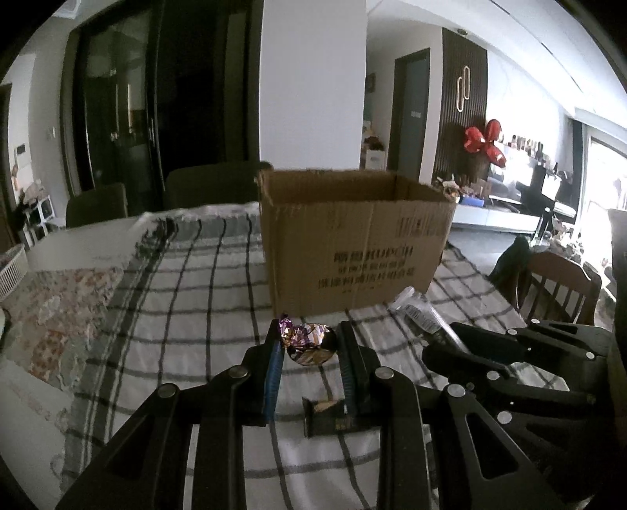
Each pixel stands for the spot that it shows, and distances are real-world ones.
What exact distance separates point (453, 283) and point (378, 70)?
4.120m

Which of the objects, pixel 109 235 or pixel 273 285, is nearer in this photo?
pixel 273 285

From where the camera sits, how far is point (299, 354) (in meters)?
0.109

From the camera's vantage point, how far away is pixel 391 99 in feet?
9.056

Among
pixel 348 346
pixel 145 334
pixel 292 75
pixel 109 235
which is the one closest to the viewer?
pixel 348 346

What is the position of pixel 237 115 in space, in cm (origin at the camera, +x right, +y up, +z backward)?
(-44.6, 91.8, -120.4)

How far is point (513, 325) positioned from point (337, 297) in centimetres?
29.2

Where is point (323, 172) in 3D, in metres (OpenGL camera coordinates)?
(0.019, 0.141, -0.341)

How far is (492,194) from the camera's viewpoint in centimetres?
224.8

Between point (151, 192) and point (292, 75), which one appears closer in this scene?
point (292, 75)

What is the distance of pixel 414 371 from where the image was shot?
234mm

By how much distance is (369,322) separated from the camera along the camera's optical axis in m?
0.298

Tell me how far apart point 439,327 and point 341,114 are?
54.85 inches

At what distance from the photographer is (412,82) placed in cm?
225.5

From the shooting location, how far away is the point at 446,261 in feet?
1.392

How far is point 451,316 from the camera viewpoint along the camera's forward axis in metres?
0.303

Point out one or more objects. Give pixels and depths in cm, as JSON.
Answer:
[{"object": "purple-and-gold foil candy", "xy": [309, 342], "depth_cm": 10.8}, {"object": "open cardboard box", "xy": [352, 243], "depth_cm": 25.1}, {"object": "dark wrapped snack", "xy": [329, 416], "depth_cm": 18.5}]

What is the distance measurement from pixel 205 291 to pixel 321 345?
279mm
